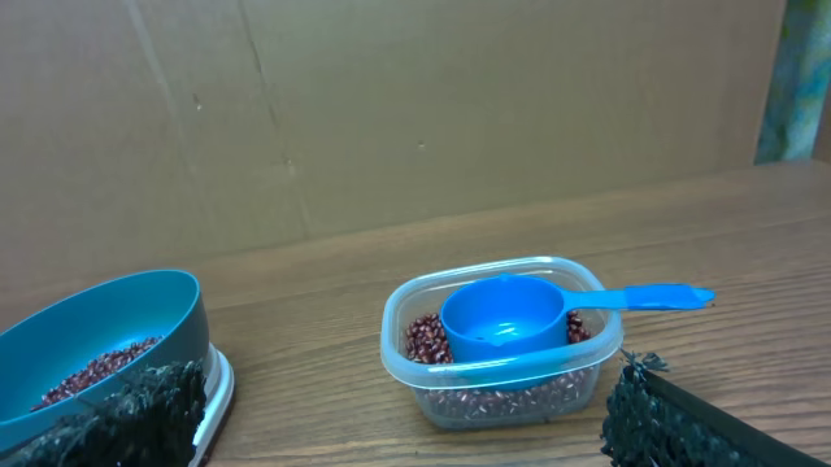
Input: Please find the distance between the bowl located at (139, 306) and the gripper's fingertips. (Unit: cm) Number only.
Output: 38.9
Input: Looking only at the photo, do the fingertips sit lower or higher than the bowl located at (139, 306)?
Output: lower
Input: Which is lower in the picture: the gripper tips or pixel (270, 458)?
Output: pixel (270, 458)
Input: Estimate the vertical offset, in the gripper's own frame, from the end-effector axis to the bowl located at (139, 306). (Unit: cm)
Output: down by 15.4
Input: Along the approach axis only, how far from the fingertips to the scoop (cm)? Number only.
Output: 20.7
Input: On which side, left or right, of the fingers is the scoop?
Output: right
